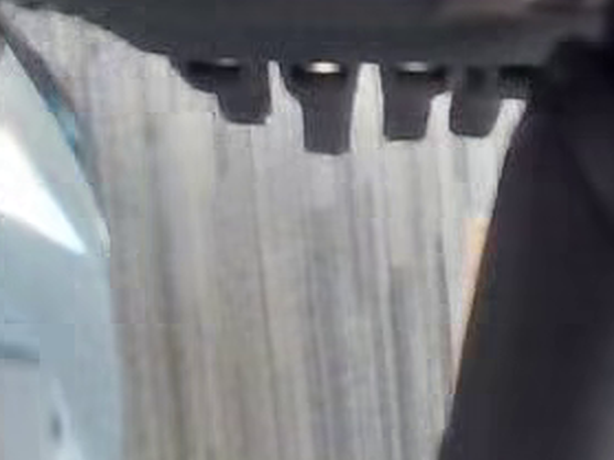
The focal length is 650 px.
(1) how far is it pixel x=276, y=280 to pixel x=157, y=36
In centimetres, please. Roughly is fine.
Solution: Best guess: 56 cm.
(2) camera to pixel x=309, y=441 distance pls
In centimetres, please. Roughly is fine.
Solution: About 66 cm from the camera.
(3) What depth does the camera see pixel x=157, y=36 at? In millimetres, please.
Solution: Approximately 75 mm.
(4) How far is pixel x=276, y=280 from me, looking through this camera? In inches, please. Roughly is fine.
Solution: Roughly 25 in from the viewpoint.
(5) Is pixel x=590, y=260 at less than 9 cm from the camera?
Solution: Yes
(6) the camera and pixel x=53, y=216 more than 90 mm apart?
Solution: Yes
